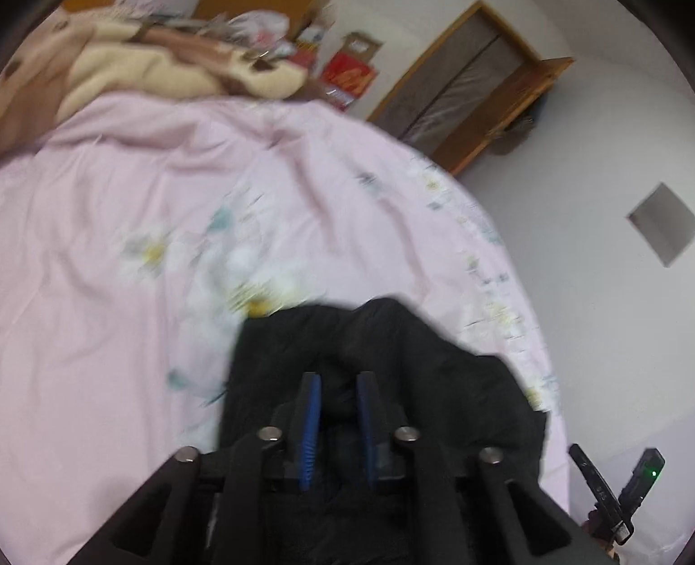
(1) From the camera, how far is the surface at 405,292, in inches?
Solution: 16.3 in.
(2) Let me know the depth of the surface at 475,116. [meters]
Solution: 2.068 m.
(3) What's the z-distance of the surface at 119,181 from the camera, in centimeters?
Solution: 23.9 cm.
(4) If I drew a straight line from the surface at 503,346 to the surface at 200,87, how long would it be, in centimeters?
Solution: 81.7 cm.
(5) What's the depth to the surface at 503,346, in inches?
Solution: 19.0 in.
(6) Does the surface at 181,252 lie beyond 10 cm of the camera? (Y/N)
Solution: Y.
